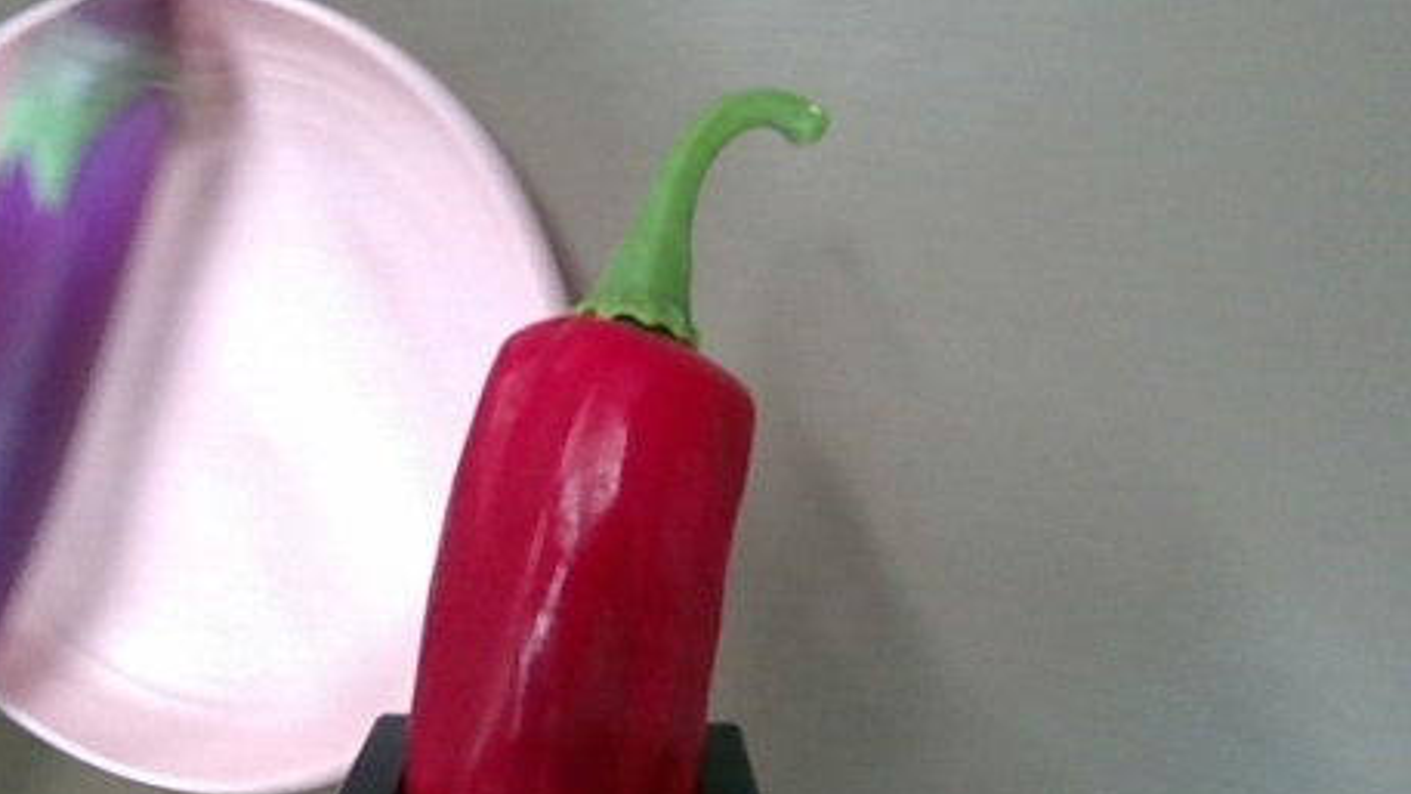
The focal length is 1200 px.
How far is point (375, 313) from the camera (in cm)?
29.4
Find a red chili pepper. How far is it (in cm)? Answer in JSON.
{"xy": [578, 576], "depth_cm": 13.6}
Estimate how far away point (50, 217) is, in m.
0.258
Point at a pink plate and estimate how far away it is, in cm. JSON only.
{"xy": [208, 631], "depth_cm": 31.2}
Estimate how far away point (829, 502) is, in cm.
28.2
